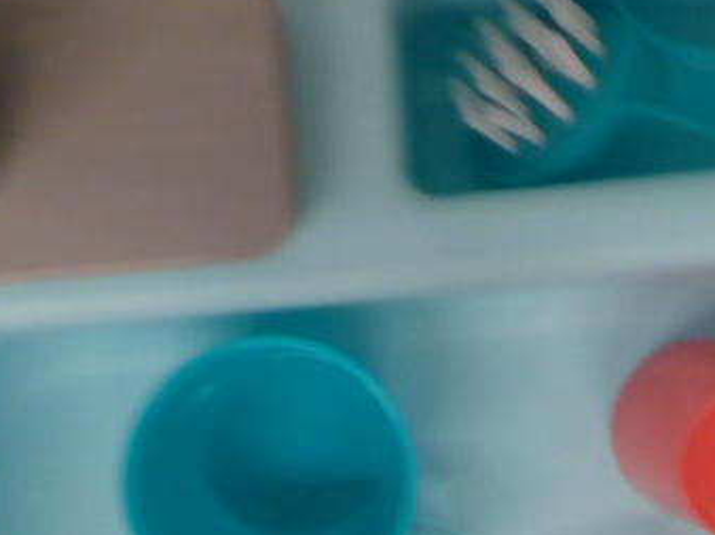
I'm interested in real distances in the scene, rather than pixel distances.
The straight-line distance between point [37, 132] and point [341, 187] is five centimetres.
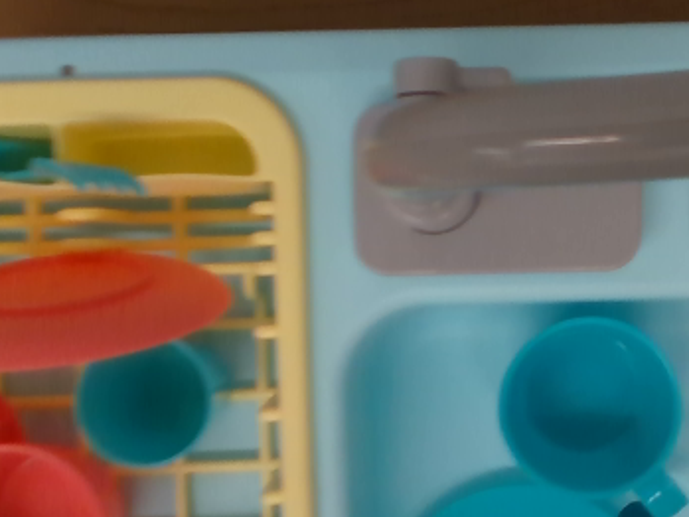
The straight-line distance between point [417, 121] and point [612, 141] is four centimetres.
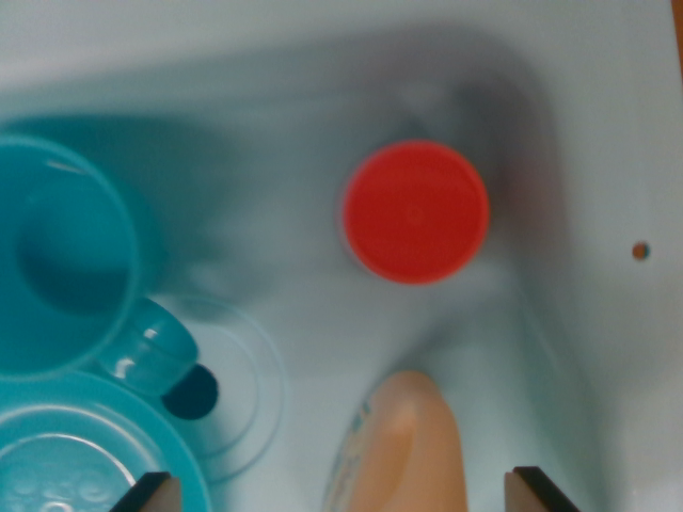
The straight-line distance between point [93, 285] and point [386, 497] is eleven centimetres.
